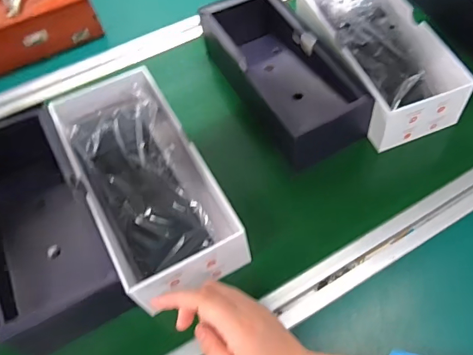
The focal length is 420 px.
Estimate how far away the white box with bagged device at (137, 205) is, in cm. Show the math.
Edge pixels: (102, 81), (196, 286)
True size ≈ 24.9 cm
Size in pixels = √((196 - 102)² + (286 - 81)²) = 226 px
Distance from the camera = focal length × true size / size in pixels = 420 × 24.9 / 226 = 46.3 cm
